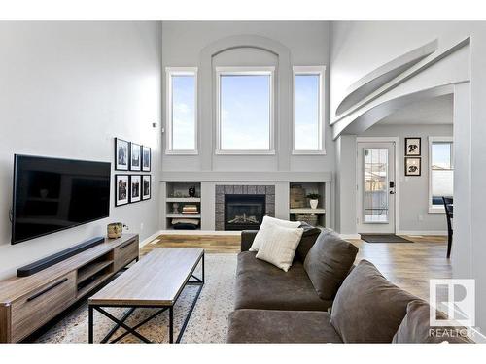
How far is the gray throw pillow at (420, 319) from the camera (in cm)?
91.0
